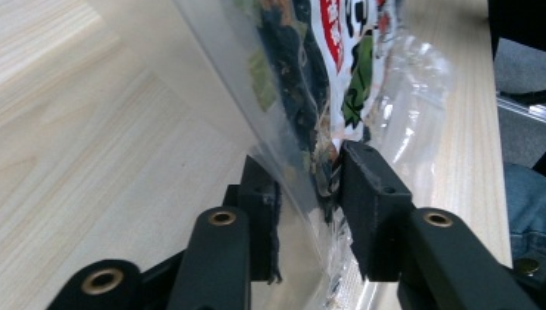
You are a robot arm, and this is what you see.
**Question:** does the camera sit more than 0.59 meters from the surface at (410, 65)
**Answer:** no

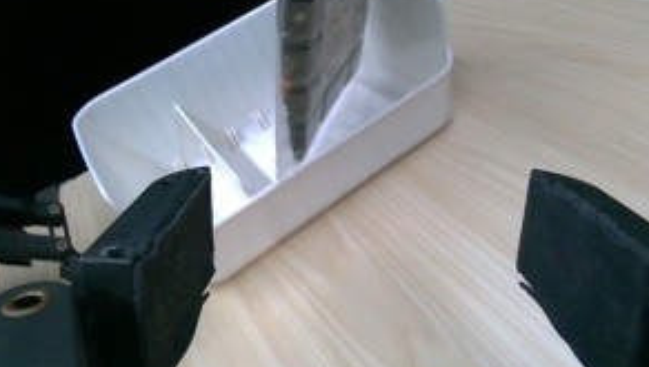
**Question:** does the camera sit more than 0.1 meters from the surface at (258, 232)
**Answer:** yes

